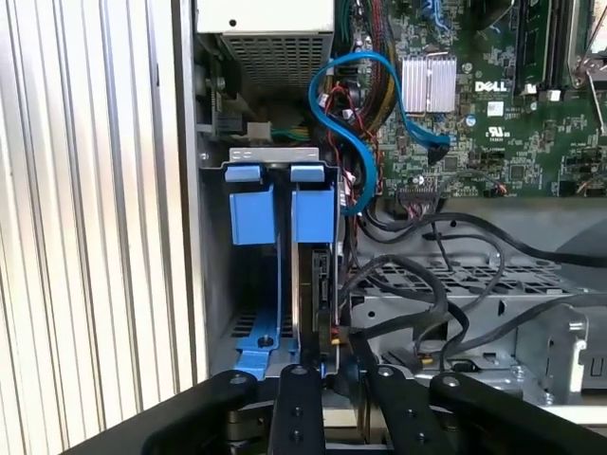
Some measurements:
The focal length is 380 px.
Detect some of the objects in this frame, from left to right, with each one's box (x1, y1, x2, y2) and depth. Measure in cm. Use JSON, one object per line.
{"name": "ribbed white metal panel", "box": [0, 0, 195, 454], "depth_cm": 35.9}
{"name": "black cable", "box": [338, 254, 448, 339], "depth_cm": 24.6}
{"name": "black cable", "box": [363, 198, 384, 229], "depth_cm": 32.7}
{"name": "green motherboard", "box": [377, 0, 607, 197], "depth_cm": 32.0}
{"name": "silver heatsink", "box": [401, 56, 457, 113], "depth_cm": 30.5}
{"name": "black cable", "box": [414, 234, 506, 355], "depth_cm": 25.4}
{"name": "black cable", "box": [430, 169, 506, 213], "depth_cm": 32.0}
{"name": "black cable", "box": [439, 301, 469, 373], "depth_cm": 25.0}
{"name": "black cable", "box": [443, 294, 607, 355], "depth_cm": 21.9}

